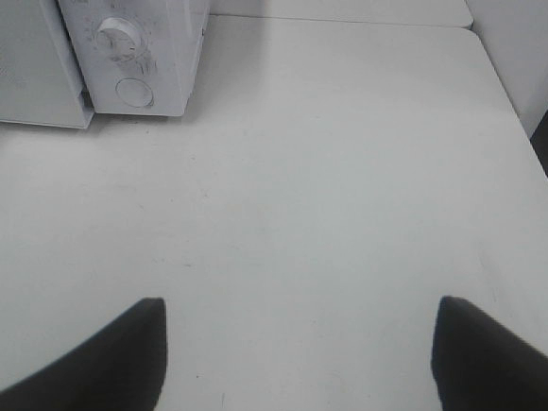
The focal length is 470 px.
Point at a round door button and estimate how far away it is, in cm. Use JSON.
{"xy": [133, 92], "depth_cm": 48.0}
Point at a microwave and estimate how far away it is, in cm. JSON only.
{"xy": [78, 59], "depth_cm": 45.1}
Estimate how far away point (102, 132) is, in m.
0.507
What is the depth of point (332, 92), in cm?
57.7
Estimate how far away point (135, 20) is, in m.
0.421
